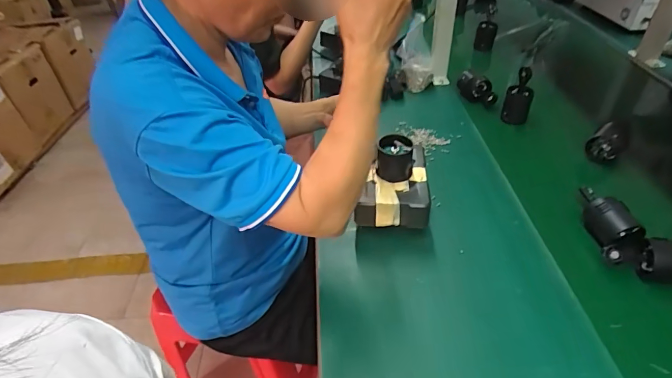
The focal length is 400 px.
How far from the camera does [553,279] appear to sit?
0.577m

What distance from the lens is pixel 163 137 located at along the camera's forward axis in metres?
0.454

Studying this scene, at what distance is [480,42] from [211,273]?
1.020 m

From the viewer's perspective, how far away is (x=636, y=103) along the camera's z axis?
1173mm

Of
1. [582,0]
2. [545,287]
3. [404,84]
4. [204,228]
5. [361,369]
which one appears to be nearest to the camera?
[361,369]

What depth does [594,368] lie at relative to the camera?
18.81 inches

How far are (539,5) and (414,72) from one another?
0.992 meters

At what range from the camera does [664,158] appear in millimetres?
1032

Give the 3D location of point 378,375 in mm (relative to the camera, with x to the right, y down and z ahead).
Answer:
(50, 220, 477)

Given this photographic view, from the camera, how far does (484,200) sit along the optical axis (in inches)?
27.50

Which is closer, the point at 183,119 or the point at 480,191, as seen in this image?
the point at 183,119

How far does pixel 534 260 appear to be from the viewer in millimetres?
601

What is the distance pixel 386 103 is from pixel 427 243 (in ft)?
1.508

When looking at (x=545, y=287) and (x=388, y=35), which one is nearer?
(x=388, y=35)

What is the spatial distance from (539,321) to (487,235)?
0.495 ft

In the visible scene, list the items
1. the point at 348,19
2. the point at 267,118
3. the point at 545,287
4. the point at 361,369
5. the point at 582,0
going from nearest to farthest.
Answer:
the point at 348,19 < the point at 361,369 < the point at 545,287 < the point at 267,118 < the point at 582,0

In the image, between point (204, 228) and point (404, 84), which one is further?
point (404, 84)

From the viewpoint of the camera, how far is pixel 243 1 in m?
0.496

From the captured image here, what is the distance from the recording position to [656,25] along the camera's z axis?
1.104 metres

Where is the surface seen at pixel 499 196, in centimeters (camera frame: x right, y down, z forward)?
(28.4, 1.3, 70.5)

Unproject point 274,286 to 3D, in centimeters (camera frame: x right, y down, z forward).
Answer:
(-11.4, 18.1, 75.3)

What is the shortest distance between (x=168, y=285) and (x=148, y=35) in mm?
415

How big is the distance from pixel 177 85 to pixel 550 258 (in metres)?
0.567
